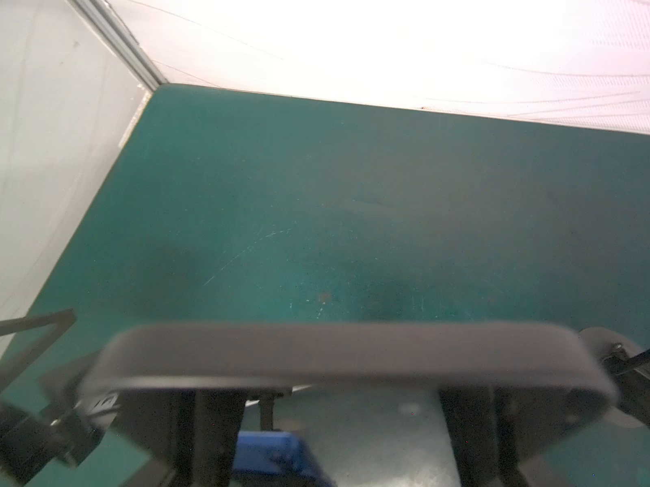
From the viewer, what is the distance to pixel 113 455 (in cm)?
33.8

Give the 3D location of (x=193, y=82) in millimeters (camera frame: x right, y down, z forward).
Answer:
(-250, -291, 538)

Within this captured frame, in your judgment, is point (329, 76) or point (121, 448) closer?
point (121, 448)

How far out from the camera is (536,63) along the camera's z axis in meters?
0.323

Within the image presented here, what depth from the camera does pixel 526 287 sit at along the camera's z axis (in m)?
0.308

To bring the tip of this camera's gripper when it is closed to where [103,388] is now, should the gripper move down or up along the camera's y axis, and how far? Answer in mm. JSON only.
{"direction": "up", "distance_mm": 27}

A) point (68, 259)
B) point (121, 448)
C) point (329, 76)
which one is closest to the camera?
point (121, 448)

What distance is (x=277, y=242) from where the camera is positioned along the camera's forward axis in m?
0.397

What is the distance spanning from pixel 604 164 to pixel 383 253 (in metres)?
0.312

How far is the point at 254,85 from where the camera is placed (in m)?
0.497

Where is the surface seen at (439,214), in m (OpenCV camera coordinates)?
(0.156, -0.038, 0.360)

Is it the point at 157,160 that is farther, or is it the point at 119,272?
the point at 157,160

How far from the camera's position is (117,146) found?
51.2 centimetres

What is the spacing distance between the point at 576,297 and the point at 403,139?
289mm

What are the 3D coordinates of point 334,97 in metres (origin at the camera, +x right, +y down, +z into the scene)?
(0.018, -0.236, 0.465)

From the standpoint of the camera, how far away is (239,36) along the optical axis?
0.423 meters

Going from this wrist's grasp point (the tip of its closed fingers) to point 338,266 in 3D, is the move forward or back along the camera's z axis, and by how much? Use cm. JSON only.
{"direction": "forward", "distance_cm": 27.0}

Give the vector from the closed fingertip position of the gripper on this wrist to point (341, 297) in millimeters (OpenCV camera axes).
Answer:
(17, 16, 256)

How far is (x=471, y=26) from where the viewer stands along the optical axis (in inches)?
12.29

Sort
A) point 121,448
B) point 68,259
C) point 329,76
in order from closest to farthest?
point 121,448, point 329,76, point 68,259

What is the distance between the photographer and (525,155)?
1.183 feet

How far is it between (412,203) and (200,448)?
0.354 m

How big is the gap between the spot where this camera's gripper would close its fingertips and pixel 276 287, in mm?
287

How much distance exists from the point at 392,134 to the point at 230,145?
0.902 feet

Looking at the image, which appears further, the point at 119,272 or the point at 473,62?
the point at 119,272

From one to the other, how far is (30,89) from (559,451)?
76.0 centimetres

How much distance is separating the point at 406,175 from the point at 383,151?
0.054 m
